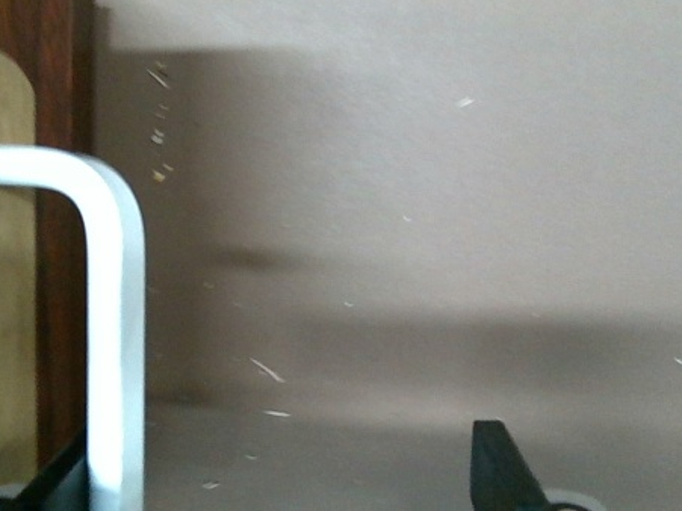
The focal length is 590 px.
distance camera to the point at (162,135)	26.4 cm
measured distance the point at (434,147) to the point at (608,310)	10.0 cm
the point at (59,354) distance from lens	16.7 cm
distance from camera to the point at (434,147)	25.0 cm
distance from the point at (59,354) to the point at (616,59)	23.3 cm
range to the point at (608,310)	24.8 cm
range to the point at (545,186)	24.6 cm
